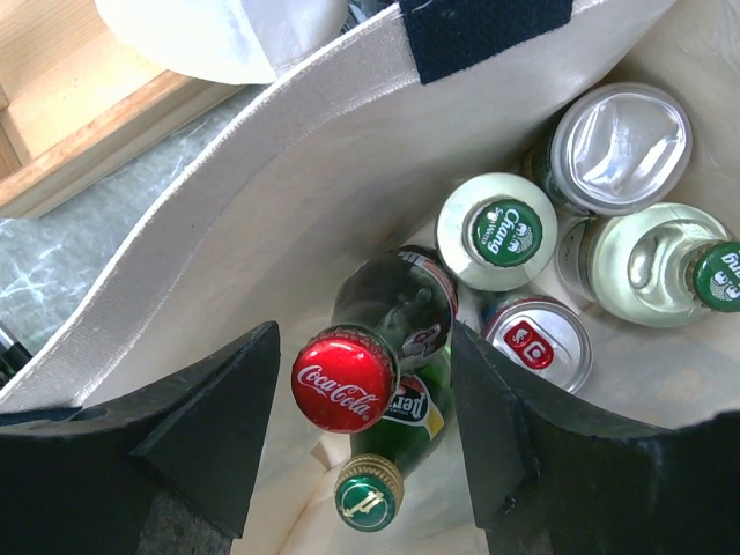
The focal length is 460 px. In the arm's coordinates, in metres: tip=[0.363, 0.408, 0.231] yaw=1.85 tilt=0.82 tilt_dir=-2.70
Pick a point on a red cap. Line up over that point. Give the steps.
Red cap: pixel (342, 382)
Spot straight below the gripper: (362, 331)
Offset right in the image ~ 0.002 m
Offset up in the image ~ -0.007 m
Image right, in the arm's axes = (cos(yaw), sin(yaw)) = (cos(1.85), sin(1.85)) = (-0.276, 0.961)
Image up, in the arm's axes = (-sin(yaw), cos(yaw)) = (-0.961, -0.276)
Move = offset right * image right + offset up * image up = 0.002 * (-0.276, 0.961) + (-0.007) * (-0.961, -0.276) = (0.006, 0.004) m
Goal = tip + move = (0.363, 0.408) + (0.006, 0.004) = (0.369, 0.412) m
Distance to move = sqrt(0.006**2 + 0.004**2) = 0.007 m
Already lined up (within 0.02 m)? 0.007 < 0.02, so yes
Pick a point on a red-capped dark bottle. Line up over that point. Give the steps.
Red-capped dark bottle: pixel (397, 306)
Spot straight below the gripper: (362, 331)
Offset right in the image ~ 0.007 m
Offset up in the image ~ 0.004 m
Image right, in the arm's axes = (cos(yaw), sin(yaw)) = (cos(1.85), sin(1.85)) = (-0.276, 0.961)
Image up, in the arm's axes = (-sin(yaw), cos(yaw)) = (-0.961, -0.276)
Move = offset right * image right + offset up * image up = 0.007 * (-0.276, 0.961) + 0.004 * (-0.961, -0.276) = (-0.006, 0.006) m
Goal = tip + move = (0.363, 0.408) + (-0.006, 0.006) = (0.357, 0.414) m
Distance to move = sqrt((-0.006)**2 + 0.006**2) = 0.008 m
Already lined up (within 0.02 m)? 0.008 < 0.02, so yes
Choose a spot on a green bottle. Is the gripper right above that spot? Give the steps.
Green bottle: pixel (391, 448)
Spot straight below the gripper: (362, 331)
Offset right in the image ~ 0.000 m
Offset up in the image ~ -0.070 m
Image right, in the arm's axes = (cos(yaw), sin(yaw)) = (cos(1.85), sin(1.85)) = (-0.276, 0.961)
Image up, in the arm's axes = (-sin(yaw), cos(yaw)) = (-0.961, -0.276)
Move = offset right * image right + offset up * image up = 0.000 * (-0.276, 0.961) + (-0.070) * (-0.961, -0.276) = (0.067, 0.019) m
Goal = tip + move = (0.363, 0.408) + (0.067, 0.019) = (0.430, 0.427) m
Distance to move = sqrt(0.067**2 + 0.019**2) = 0.070 m
Lined up (within 0.02 m)? 0.070 >= 0.02, so no
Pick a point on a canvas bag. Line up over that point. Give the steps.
Canvas bag: pixel (345, 156)
Spot straight below the gripper: (362, 331)
Offset right in the image ~ -0.007 m
Offset up in the image ~ 0.058 m
Image right, in the arm's axes = (cos(yaw), sin(yaw)) = (cos(1.85), sin(1.85)) = (-0.276, 0.961)
Image up, in the arm's axes = (-sin(yaw), cos(yaw)) = (-0.961, -0.276)
Move = offset right * image right + offset up * image up = -0.007 * (-0.276, 0.961) + 0.058 * (-0.961, -0.276) = (-0.054, -0.023) m
Goal = tip + move = (0.363, 0.408) + (-0.054, -0.023) = (0.309, 0.385) m
Distance to move = sqrt((-0.054)**2 + (-0.023)**2) = 0.059 m
Already lined up (within 0.02 m)? 0.059 >= 0.02, so no
